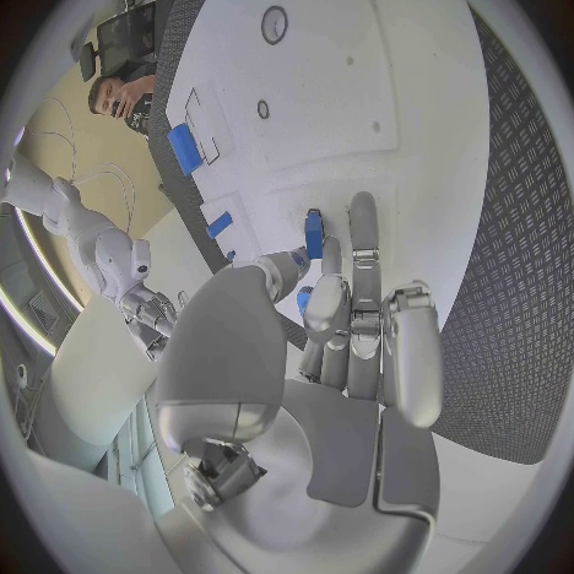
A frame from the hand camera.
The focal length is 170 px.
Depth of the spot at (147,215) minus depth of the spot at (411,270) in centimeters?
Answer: around 193.5 cm
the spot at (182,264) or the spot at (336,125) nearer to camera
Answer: the spot at (336,125)
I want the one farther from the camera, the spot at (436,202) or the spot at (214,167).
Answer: the spot at (214,167)
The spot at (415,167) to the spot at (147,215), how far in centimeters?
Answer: around 313.9 cm
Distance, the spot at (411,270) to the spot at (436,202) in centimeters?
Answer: around 4.4 cm
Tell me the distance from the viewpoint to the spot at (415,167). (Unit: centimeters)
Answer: around 6.4 cm
